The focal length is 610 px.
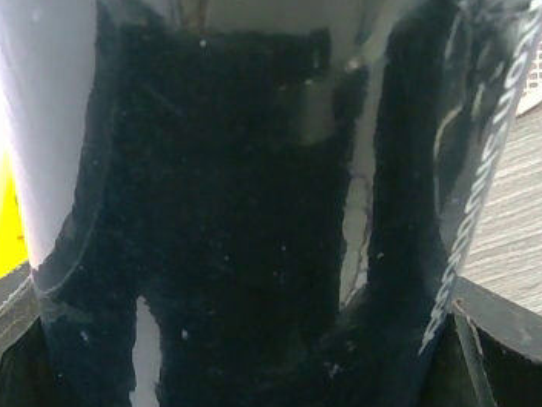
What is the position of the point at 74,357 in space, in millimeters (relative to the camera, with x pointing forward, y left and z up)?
(85, 28, -22)

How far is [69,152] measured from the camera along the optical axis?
6.5 centimetres

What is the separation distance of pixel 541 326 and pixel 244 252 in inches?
1.94

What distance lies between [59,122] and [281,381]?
0.042 metres

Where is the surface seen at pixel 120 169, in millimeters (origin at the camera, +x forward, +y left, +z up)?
(63, 16, 4)

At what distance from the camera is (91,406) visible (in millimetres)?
88

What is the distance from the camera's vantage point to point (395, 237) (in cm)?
7.0

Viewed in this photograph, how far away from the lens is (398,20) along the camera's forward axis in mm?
55

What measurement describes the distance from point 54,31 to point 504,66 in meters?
0.046

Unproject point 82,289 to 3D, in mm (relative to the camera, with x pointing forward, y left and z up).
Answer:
(76, 24, -11)

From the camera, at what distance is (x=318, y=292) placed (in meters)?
0.070

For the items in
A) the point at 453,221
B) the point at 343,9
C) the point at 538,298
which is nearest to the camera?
the point at 343,9

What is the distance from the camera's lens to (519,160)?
39.0 centimetres

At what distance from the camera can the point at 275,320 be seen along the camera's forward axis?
7.1 cm

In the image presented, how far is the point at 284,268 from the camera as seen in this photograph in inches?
2.65

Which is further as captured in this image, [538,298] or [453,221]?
[538,298]

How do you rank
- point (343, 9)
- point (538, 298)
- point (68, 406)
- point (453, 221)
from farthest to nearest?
point (538, 298) → point (68, 406) → point (453, 221) → point (343, 9)

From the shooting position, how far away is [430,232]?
7.3cm

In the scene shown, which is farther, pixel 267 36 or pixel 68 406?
pixel 68 406

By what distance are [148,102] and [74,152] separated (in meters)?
0.012

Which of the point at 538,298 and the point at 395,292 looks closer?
the point at 395,292

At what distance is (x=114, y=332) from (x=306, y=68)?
0.043 meters
